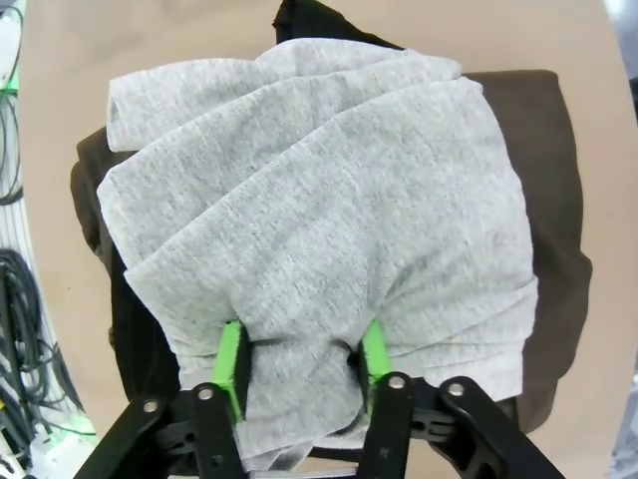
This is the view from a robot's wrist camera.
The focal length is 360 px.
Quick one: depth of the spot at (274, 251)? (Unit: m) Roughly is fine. I'd estimate 0.13 m.
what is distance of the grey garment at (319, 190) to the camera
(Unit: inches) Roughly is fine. Close to 5 in.
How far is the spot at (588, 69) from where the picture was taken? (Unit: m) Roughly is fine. It's 0.20 m away.
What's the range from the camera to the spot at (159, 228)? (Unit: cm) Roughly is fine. It's 13 cm away.
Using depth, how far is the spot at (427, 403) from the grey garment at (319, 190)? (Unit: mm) Looks like 83 mm.
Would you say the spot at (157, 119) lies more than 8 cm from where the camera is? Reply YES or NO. YES
